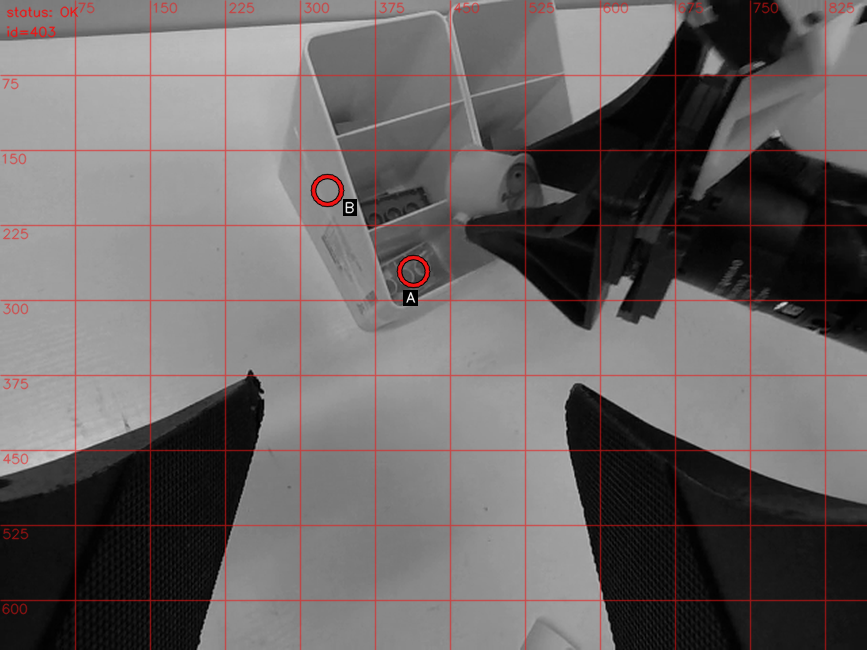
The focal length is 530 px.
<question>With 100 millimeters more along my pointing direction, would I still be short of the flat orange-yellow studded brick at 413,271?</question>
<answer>yes</answer>
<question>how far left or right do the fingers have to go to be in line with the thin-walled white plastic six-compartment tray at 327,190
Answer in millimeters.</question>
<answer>61 to the left</answer>
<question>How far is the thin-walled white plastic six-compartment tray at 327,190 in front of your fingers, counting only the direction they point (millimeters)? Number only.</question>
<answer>191</answer>
